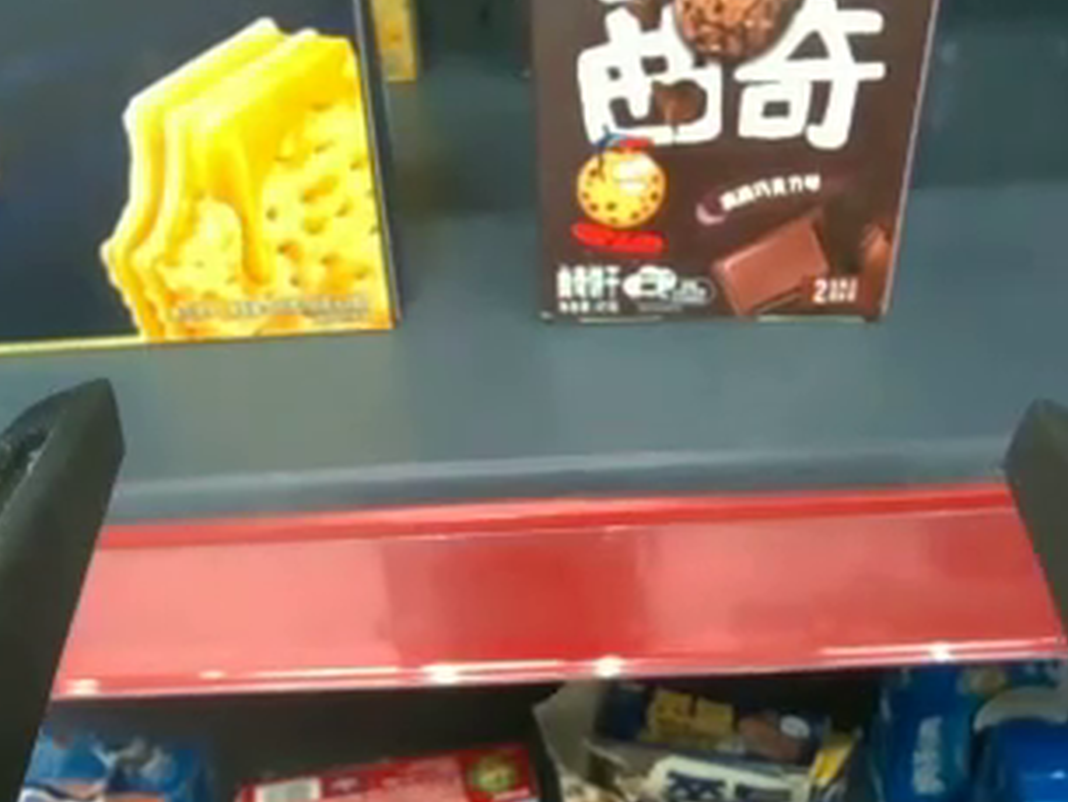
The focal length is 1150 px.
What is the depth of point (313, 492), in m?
0.27
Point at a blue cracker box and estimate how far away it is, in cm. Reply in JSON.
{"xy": [36, 138], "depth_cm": 27.9}
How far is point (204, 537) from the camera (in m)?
0.26
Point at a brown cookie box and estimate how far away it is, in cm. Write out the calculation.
Position in the image: (733, 82)
Endpoints: (537, 87), (922, 87)
Size in pixels = 922 - 537 = 385 px
Real size ~ 9.0 cm
Distance = focal length * real size / size in pixels = 1150 * 9.0 / 385 = 26.9 cm
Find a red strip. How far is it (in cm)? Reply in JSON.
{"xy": [509, 586], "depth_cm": 26.3}
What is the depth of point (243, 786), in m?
0.62
